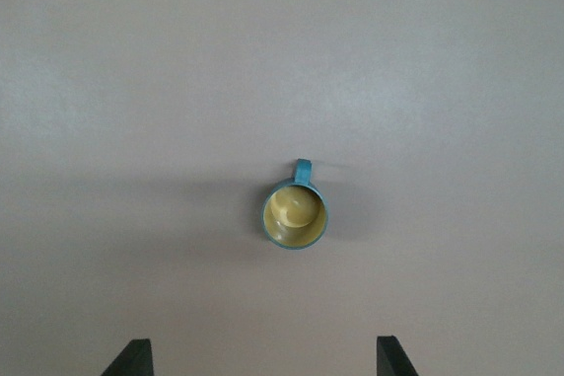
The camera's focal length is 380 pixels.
need to line the fingers up with the cup, which way, left or right?
Answer:
right
Robot self-check: advance 25 inches in gripper direction; still short of the cup? Return a boolean.
Answer:
false
